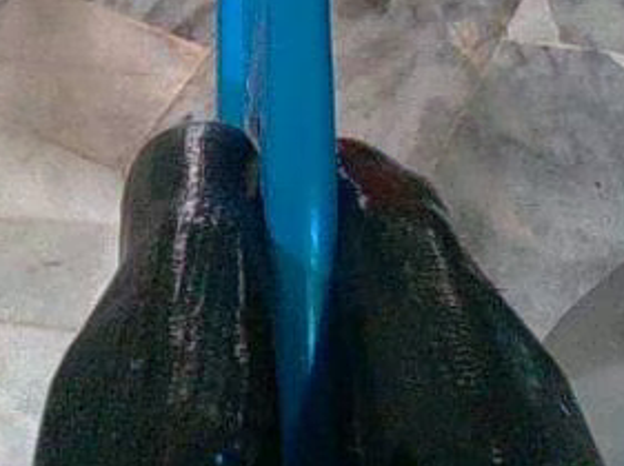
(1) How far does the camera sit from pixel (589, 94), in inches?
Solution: ~40.6 in
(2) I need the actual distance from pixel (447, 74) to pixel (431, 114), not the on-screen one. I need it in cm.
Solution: ~6.3 cm
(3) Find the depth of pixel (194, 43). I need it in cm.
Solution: ~105.9 cm
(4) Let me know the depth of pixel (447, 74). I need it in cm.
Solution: ~105.8 cm
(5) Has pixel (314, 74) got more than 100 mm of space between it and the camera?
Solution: No
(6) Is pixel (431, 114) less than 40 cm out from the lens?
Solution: No
